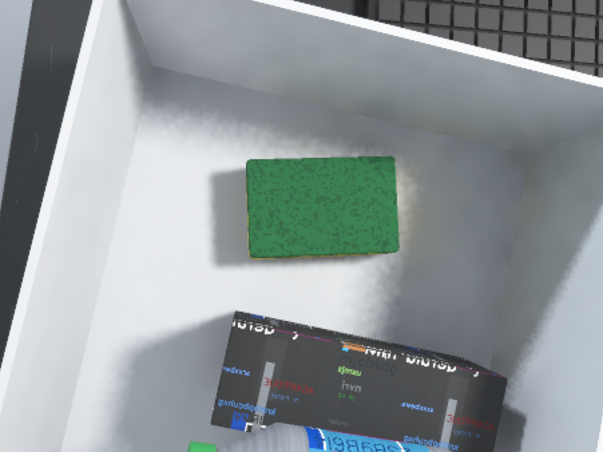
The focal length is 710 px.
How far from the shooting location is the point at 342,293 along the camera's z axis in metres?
0.519

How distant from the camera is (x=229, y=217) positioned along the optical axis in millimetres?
516

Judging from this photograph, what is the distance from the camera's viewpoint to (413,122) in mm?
518

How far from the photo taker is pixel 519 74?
0.378m

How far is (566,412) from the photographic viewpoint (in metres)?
0.396

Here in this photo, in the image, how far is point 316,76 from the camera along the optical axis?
461mm

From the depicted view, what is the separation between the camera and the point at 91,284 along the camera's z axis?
1.552 feet

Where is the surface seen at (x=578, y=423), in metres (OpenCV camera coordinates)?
(0.150, 0.107, 0.380)

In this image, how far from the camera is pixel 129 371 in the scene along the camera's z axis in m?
0.502

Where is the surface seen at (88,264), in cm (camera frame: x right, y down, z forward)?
(-13.4, 2.4, 45.1)

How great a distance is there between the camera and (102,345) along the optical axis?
0.502 metres
